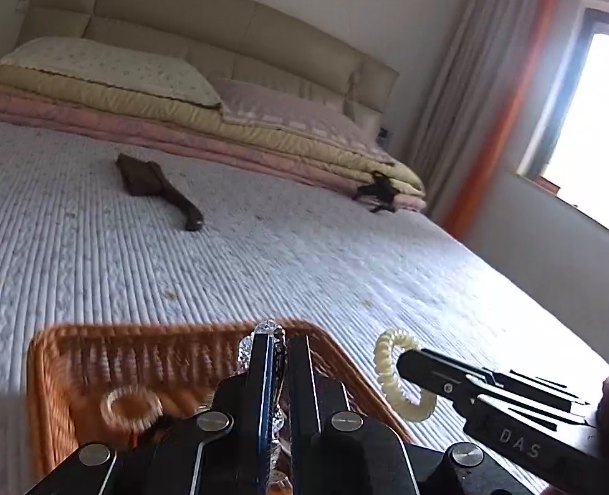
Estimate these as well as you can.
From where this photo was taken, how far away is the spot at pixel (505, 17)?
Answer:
~181 cm.
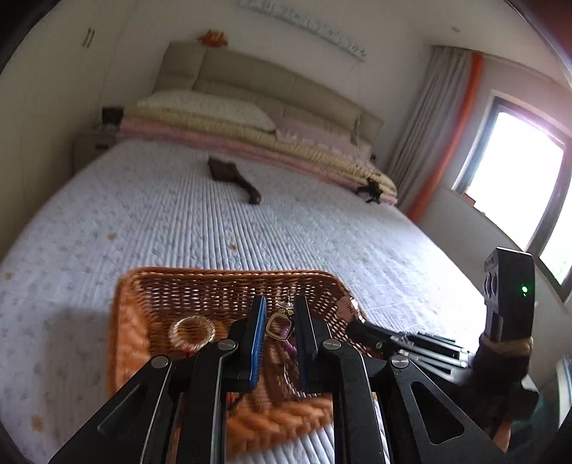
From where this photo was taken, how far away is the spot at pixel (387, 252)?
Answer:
~67 cm.
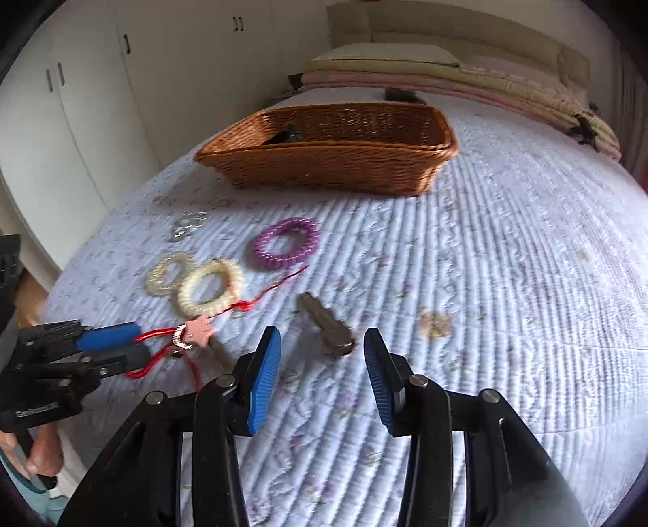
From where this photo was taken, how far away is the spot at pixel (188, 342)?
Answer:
~14 cm.
